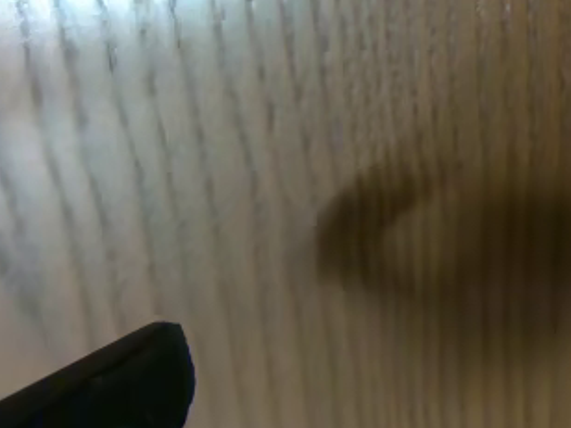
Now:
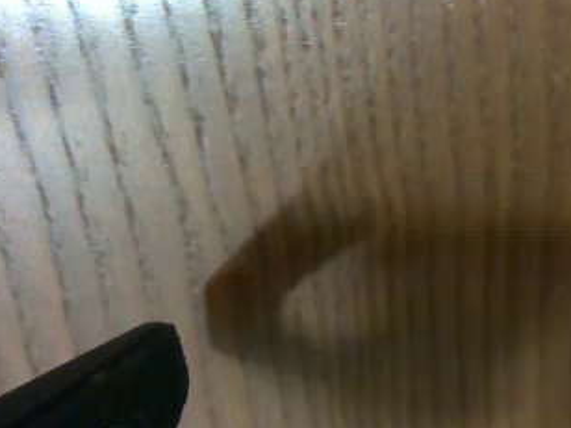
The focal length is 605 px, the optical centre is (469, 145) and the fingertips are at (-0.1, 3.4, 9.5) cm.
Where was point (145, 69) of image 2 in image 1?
[229, 66]
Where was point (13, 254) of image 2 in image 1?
[110, 222]
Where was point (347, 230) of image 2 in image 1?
[393, 201]
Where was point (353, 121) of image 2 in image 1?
[399, 109]
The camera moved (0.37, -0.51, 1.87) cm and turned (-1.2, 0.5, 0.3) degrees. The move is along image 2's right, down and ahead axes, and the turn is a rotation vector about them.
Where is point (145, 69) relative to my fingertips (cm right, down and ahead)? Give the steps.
Same point in image 1: (229, 66)
Lens distortion: small
Corrected for the turn = (229, 66) rotated by (1.2, -0.5, -0.3) degrees = (222, 54)
Disparity in x = 222 - 145 = 77 px
Pixels from centre = 222 - 469 = -247 px
Depth = (focal length × move right - pixels from centre × move ahead) / disparity = (605 × 0.37 - (-247) × 1.87) / 77 = (223.85 - (-461.89)) / 77 = 685.74 / 77 = 8.9 cm
Right of the camera = (x - centre x) × depth / focal length = (145 - 469) × 8.9 / 605 = -4.8 cm
Down from the camera = (y - centre y) × depth / focal length = (69 - 145) × 8.9 / 605 = -1.1 cm
From the fingertips = (right, down, depth) - fingertips = (-4.8, -1.1, 8.9) - (-0.1, 3.4, 9.5) = (-4.7, -4.5, -0.6) cm
Would the fingertips close on that exact spot? no
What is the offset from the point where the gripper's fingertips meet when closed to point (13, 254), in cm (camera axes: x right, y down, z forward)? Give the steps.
Same point in image 1: (110, 222)
Lens distortion: small
Corrected for the turn = (110, 222) rotated by (1.2, -0.5, -0.3) degrees = (104, 211)
Disparity in x = 104 - 13 = 91 px
Pixels from centre = 104 - 469 = -365 px
Depth = (focal length × move right - pixels from centre × move ahead) / disparity = (605 × 0.37 - (-365) × 1.87) / 91 = (223.85 - (-682.55)) / 91 = 906.4 / 91 = 10.0 cm
Right of the camera = (x - centre x) × depth / focal length = (13 - 469) × 10.0 / 605 = -7.5 cm
Down from the camera = (y - centre y) × depth / focal length = (254 - 145) × 10.0 / 605 = 1.8 cm
From the fingertips = (right, down, depth) - fingertips = (-7.5, 1.8, 10.0) - (-0.1, 3.4, 9.5) = (-7.4, -1.6, 0.5) cm
Would the fingertips close on that exact spot? no
